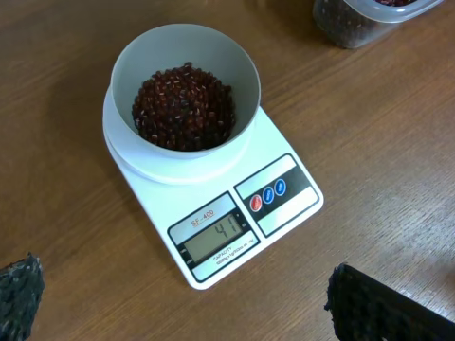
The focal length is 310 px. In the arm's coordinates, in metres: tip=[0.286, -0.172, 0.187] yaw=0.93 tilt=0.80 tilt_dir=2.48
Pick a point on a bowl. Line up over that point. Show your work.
Bowl: pixel (174, 44)
Going straight down, the gripper lands at: (182, 280)
Offset right in the picture ~ -0.012 m
Offset up in the picture ~ 0.200 m
Picture right, in the arm's axes = (cos(yaw), sin(yaw)) = (cos(0.93), sin(0.93)) = (0.598, 0.802)
Picture up, in the arm's axes = (-sin(yaw), cos(yaw)) = (-0.802, 0.598)
Move = offset right * picture right + offset up * picture up = -0.012 * (0.598, 0.802) + 0.200 * (-0.802, 0.598) = (-0.168, 0.110) m
Target = tip + move = (0.286, -0.172) + (-0.168, 0.110) = (0.118, -0.062) m
Distance to move = sqrt((-0.168)**2 + 0.110**2) = 0.201 m
Lined up to begin with (within 0.02 m)? 0.201 >= 0.02, so no
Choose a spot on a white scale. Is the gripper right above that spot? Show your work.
White scale: pixel (225, 200)
Going straight down, the gripper lands at: (182, 280)
Offset right in the picture ~ 0.037 m
Offset up in the picture ~ 0.070 m
Picture right, in the arm's axes = (cos(yaw), sin(yaw)) = (cos(0.93), sin(0.93)) = (0.598, 0.802)
Picture up, in the arm's axes = (-sin(yaw), cos(yaw)) = (-0.802, 0.598)
Move = offset right * picture right + offset up * picture up = 0.037 * (0.598, 0.802) + 0.070 * (-0.802, 0.598) = (-0.034, 0.072) m
Target = tip + move = (0.286, -0.172) + (-0.034, 0.072) = (0.252, -0.100) m
Distance to move = sqrt((-0.034)**2 + 0.072**2) = 0.080 m
Lined up (within 0.02 m)? 0.080 >= 0.02, so no
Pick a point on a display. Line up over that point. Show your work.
Display: pixel (223, 231)
Going straight down, the gripper lands at: (182, 280)
Offset right in the picture ~ 0.036 m
Offset up in the picture ~ 0.043 m
Picture right, in the arm's axes = (cos(yaw), sin(yaw)) = (cos(0.93), sin(0.93)) = (0.598, 0.802)
Picture up, in the arm's axes = (-sin(yaw), cos(yaw)) = (-0.802, 0.598)
Move = offset right * picture right + offset up * picture up = 0.036 * (0.598, 0.802) + 0.043 * (-0.802, 0.598) = (-0.013, 0.055) m
Target = tip + move = (0.286, -0.172) + (-0.013, 0.055) = (0.273, -0.117) m
Distance to move = sqrt((-0.013)**2 + 0.055**2) = 0.057 m
Lined up to begin with (within 0.02 m)? 0.057 >= 0.02, so no
